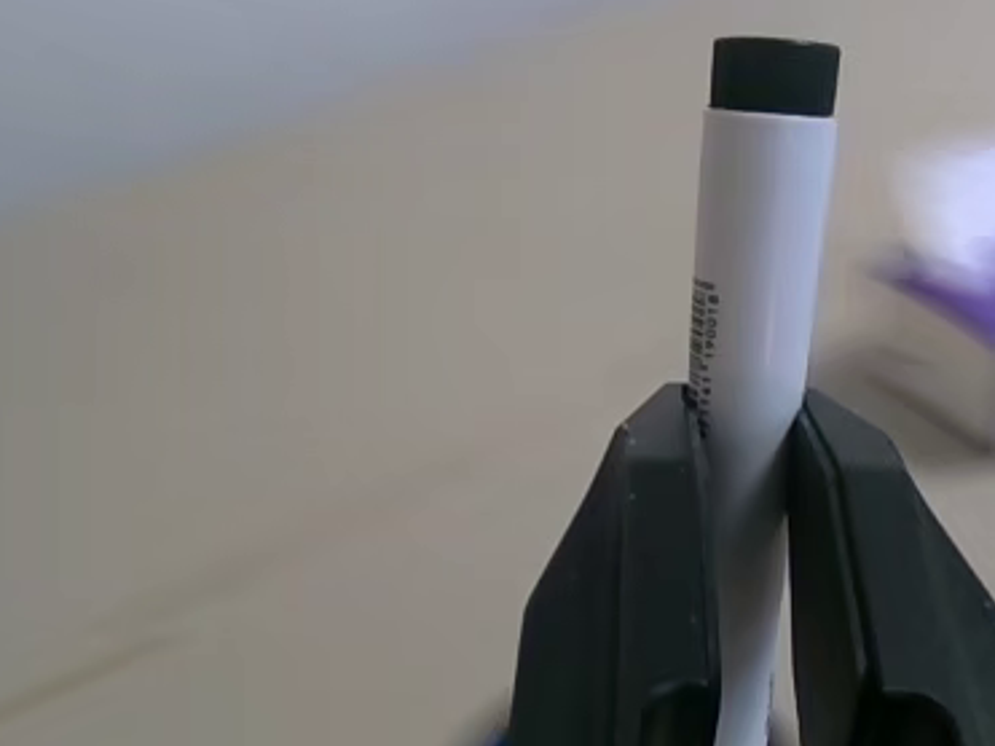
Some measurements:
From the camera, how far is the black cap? Looking through the camera, the black cap is about 0.114 m away.
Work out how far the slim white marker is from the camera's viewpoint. Seen from the camera, the slim white marker lies at a depth of 0.115 m.
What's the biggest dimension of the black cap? The estimate for the length of the black cap is 0.014 m.
